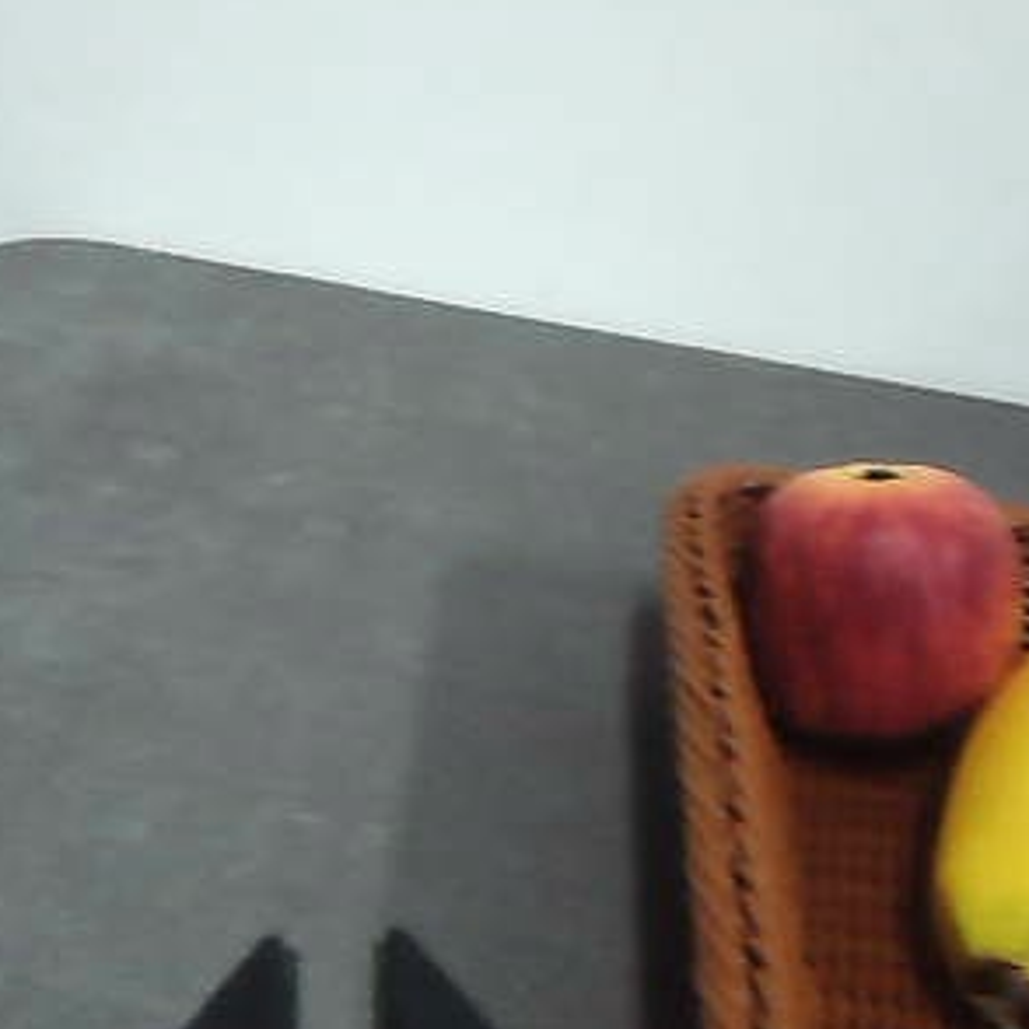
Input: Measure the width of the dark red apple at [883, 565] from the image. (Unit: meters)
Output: 0.067m.
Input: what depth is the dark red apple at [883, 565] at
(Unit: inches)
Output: 15.6in.
